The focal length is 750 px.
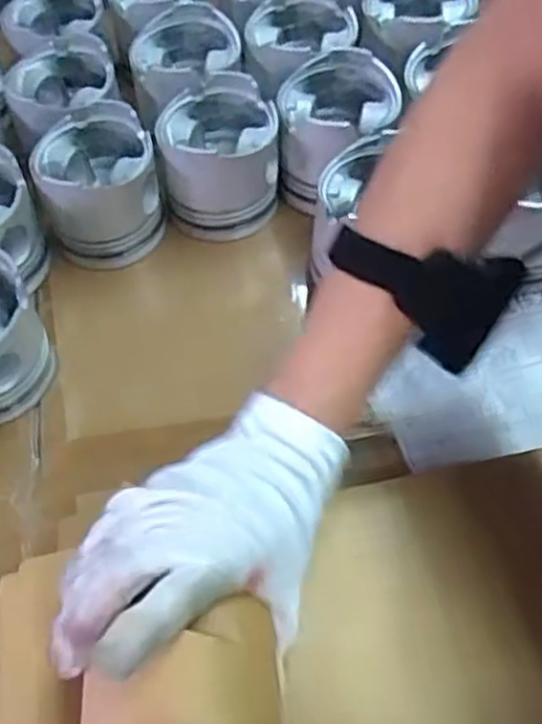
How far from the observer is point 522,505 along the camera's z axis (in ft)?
1.555

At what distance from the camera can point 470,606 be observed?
17.84 inches

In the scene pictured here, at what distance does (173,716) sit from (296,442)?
0.151 metres

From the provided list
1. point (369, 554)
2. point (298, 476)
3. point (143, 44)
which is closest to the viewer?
point (298, 476)

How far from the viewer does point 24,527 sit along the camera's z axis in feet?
1.594

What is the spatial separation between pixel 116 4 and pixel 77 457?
1.414ft

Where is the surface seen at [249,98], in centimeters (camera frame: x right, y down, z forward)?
(-1.9, -21.5, 61.2)

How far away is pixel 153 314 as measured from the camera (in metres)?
0.693

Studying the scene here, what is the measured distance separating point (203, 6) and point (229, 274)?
0.237 metres

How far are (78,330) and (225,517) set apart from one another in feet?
1.156

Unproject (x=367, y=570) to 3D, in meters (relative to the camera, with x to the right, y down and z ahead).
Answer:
(0.056, 0.124, 0.458)

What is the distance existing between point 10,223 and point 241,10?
0.996 feet

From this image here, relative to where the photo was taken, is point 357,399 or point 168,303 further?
point 168,303

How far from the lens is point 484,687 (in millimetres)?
431

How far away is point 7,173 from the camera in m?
0.566

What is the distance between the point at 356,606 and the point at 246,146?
0.339 m

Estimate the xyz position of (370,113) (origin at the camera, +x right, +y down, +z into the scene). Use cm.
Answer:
(7.5, -19.4, 59.5)

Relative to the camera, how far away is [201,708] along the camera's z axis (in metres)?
0.318

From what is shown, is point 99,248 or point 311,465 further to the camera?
point 99,248

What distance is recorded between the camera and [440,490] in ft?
1.558

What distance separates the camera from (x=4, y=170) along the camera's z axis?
564mm

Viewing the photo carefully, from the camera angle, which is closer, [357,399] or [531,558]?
[357,399]

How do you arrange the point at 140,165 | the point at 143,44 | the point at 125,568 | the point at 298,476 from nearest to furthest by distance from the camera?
the point at 125,568 → the point at 298,476 → the point at 140,165 → the point at 143,44
